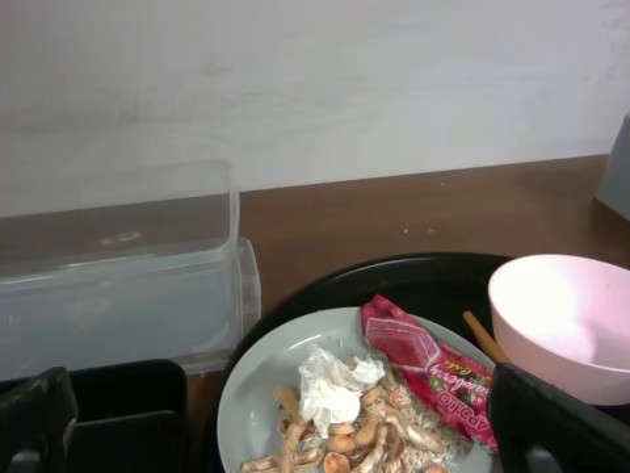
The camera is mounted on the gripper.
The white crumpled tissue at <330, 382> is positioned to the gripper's right.
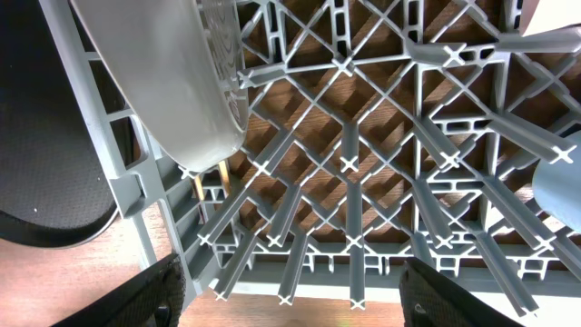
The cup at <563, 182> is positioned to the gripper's right.
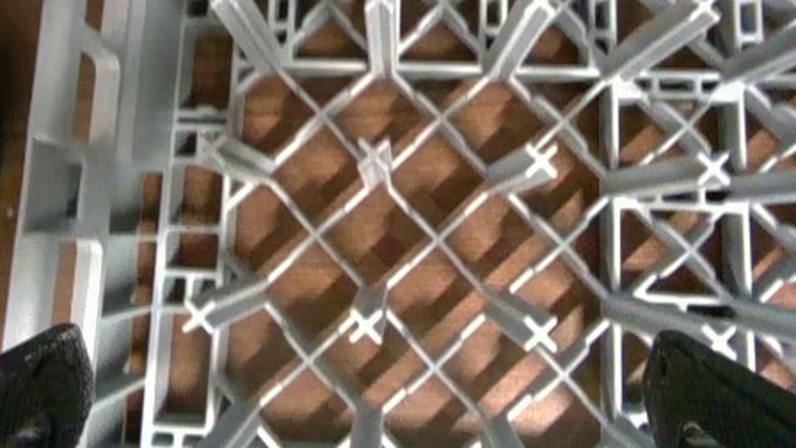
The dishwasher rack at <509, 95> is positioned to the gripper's right.
